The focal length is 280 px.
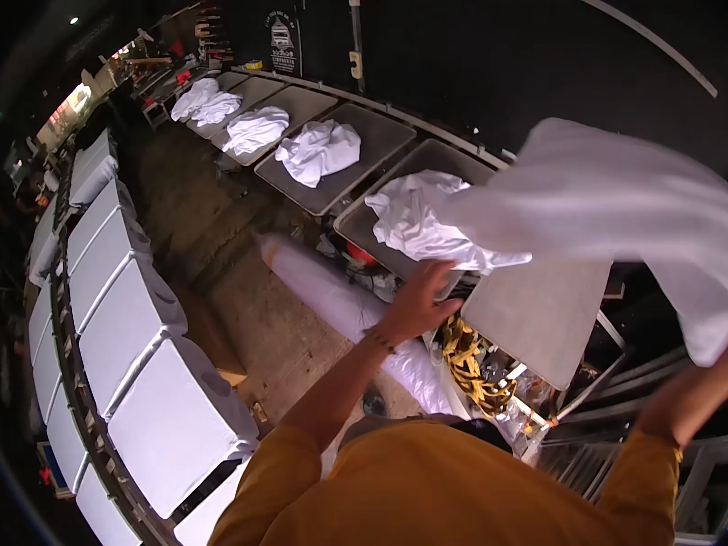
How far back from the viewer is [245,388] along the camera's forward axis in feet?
4.64

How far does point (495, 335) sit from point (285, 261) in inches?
45.64

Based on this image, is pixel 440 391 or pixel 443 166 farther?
pixel 440 391

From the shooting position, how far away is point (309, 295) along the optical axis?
4.988 feet

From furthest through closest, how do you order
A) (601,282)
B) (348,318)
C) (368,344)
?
(348,318)
(601,282)
(368,344)

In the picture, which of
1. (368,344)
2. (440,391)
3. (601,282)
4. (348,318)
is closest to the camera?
(368,344)

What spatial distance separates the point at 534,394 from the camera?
1.26 metres

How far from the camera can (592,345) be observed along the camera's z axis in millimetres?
4386

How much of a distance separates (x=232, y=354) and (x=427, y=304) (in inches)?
58.06

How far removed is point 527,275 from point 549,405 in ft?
3.45

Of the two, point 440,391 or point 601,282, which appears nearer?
point 601,282

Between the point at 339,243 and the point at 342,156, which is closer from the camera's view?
the point at 342,156

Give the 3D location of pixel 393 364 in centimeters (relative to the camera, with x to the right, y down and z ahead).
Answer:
(13.8, 44.0, 129.5)

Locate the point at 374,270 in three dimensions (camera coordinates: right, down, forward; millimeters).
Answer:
(50, -13, 1392)

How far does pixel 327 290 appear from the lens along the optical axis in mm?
1458

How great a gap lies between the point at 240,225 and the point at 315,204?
1.26 metres

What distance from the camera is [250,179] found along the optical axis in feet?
6.64

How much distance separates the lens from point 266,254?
1.57 m

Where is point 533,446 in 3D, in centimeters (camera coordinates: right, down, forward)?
(93.7, 99.9, 114.1)

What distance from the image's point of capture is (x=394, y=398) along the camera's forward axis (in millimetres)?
1365

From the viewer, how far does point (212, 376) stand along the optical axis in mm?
767

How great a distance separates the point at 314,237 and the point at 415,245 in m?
1.16

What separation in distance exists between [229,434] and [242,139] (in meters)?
1.11
